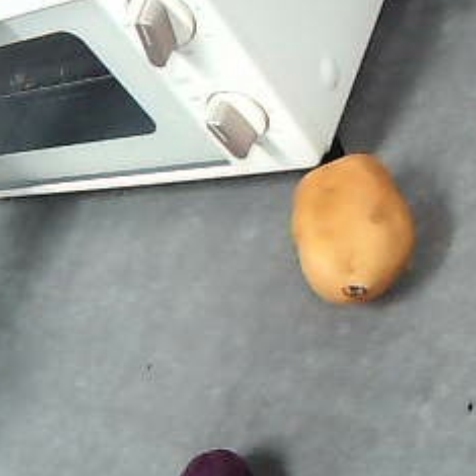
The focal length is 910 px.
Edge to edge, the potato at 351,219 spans 0.06 m.
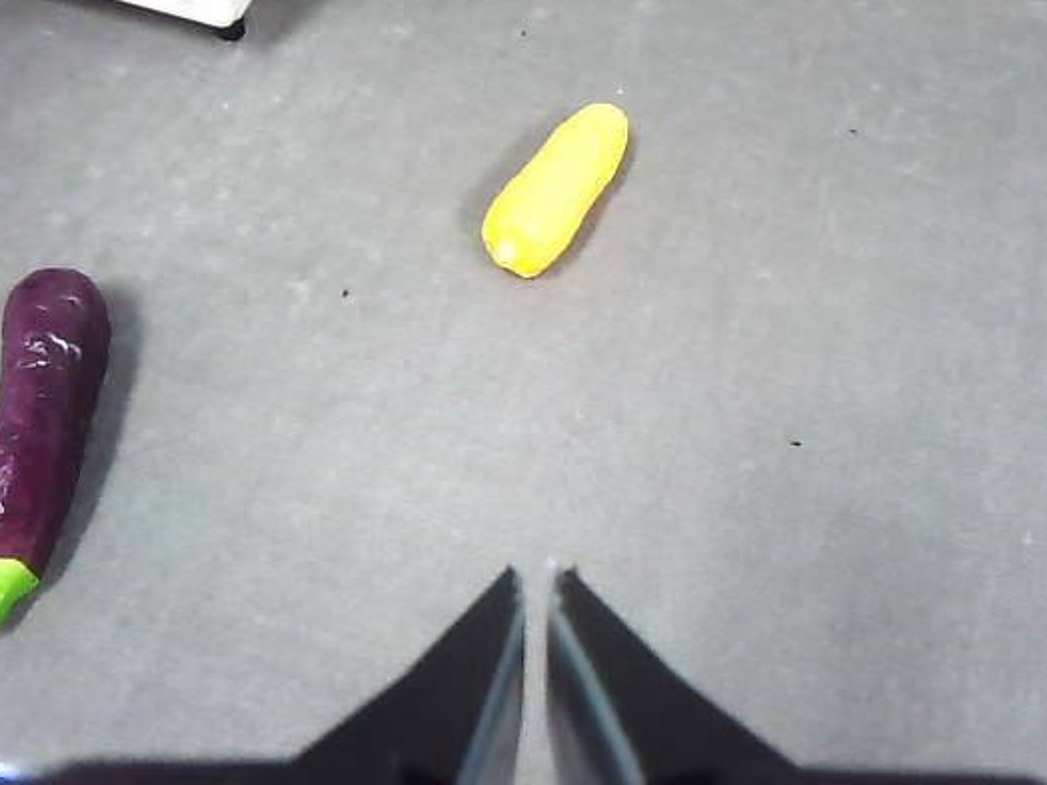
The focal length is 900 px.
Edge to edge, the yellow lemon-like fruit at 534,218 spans 0.04 m.
